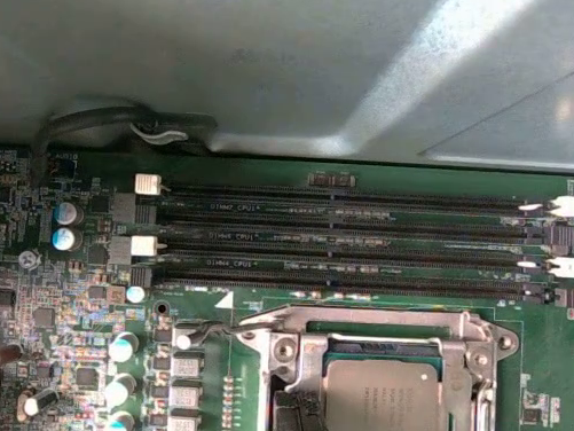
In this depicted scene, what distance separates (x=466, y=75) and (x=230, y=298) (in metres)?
0.110

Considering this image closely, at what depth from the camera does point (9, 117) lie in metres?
0.130

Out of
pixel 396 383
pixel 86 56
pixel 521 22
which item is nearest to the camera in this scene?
pixel 521 22

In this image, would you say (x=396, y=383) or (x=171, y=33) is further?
(x=396, y=383)

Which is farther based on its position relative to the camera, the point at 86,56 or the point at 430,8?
the point at 86,56

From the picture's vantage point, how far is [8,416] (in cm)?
15.7

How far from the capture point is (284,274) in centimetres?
16.5

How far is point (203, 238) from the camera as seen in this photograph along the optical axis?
0.537 ft

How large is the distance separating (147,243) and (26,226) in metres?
0.054

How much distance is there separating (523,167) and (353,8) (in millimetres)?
129

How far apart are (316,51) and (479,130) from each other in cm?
6.0

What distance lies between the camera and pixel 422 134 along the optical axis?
0.133 m

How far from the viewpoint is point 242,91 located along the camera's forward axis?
11.4 cm

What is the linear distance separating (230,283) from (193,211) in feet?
0.097

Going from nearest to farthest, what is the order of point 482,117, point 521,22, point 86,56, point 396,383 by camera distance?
point 521,22 → point 86,56 → point 482,117 → point 396,383

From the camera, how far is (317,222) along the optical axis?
0.547 feet

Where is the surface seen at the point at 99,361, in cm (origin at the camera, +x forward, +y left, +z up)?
(16.0, 6.9, -5.3)

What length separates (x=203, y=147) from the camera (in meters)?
0.167

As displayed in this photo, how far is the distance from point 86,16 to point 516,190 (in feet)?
0.510

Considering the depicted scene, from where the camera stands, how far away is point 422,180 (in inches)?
6.73

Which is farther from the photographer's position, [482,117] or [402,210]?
[402,210]

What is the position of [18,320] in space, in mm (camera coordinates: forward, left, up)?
(159, 98, -39)

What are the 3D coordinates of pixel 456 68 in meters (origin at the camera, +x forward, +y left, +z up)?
(0.086, -0.031, 0.027)
